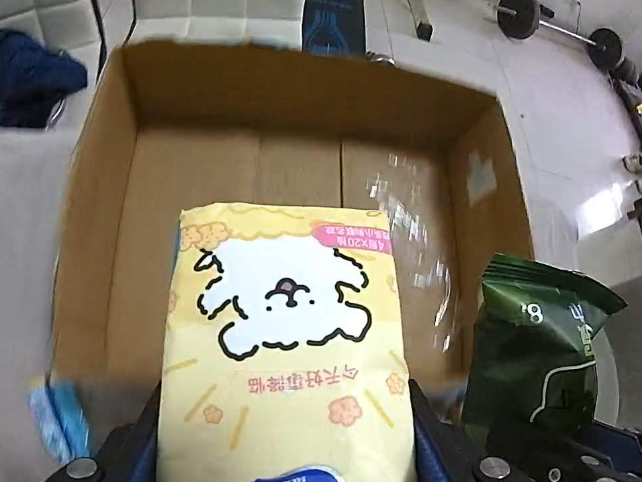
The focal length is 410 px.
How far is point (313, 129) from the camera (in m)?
0.371
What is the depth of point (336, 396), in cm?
8.3
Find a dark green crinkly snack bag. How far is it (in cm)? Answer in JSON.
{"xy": [541, 316], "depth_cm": 11.6}
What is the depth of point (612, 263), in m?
1.300
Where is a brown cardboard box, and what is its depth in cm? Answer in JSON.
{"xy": [187, 125], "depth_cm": 35.8}
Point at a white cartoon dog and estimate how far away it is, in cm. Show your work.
Position in the image: (283, 286)
Edge pixels: (198, 305), (367, 278)
Span in pixels = √((367 − 198)² + (305 − 278)²) = 171 px
True span ≈ 4.0 cm
Distance from the camera = focal length × true span / span in pixels = 410 × 4.0 / 171 = 9.6 cm
